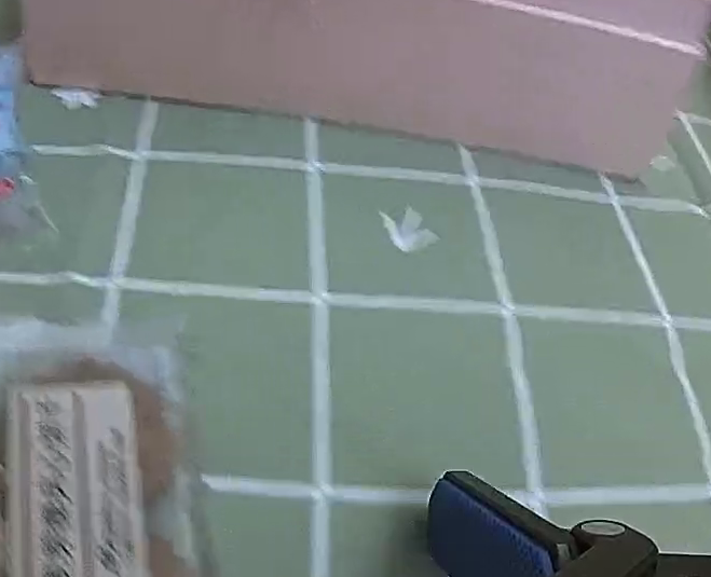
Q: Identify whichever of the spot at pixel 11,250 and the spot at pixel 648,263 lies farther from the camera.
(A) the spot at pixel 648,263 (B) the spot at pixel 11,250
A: A
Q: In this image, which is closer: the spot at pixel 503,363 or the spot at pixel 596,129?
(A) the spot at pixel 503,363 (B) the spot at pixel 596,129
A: A
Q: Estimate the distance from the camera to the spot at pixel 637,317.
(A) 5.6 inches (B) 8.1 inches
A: B
